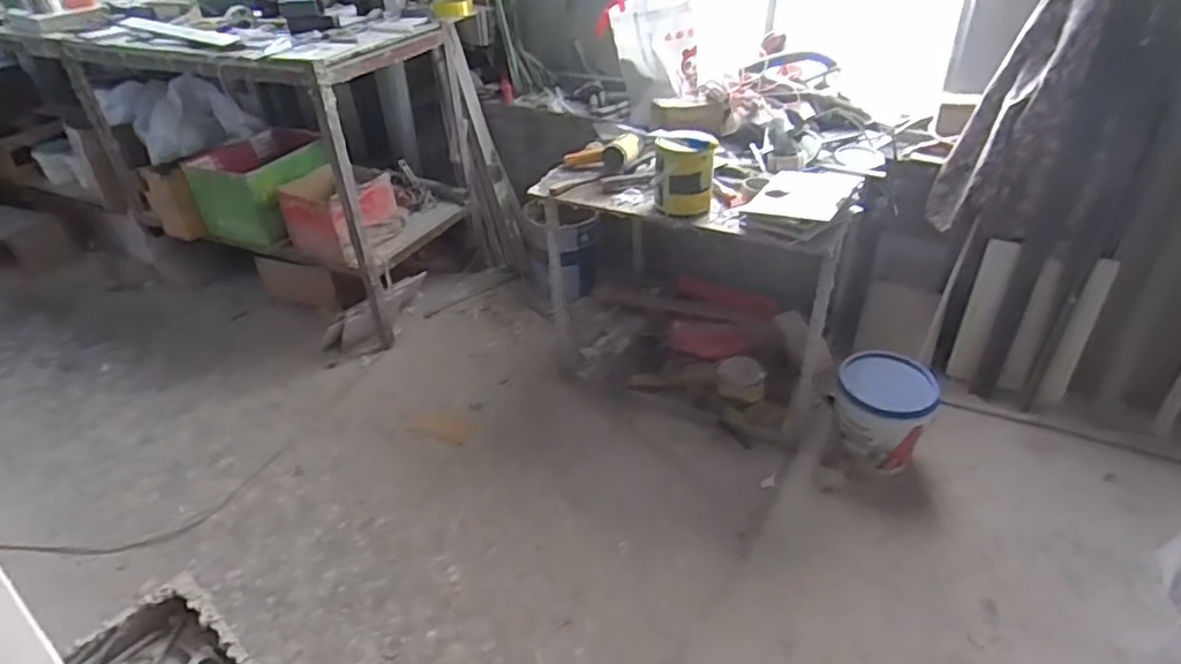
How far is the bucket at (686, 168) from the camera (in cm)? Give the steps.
Endpoints: (686, 130), (686, 218)
True size ≈ 21.3 cm
Size in the image = 218 − 130 = 88 px
Focal length ≈ 680 px
Distance = focal length × true size / size in the image = 680 × 21.3 / 88 = 164.6 cm
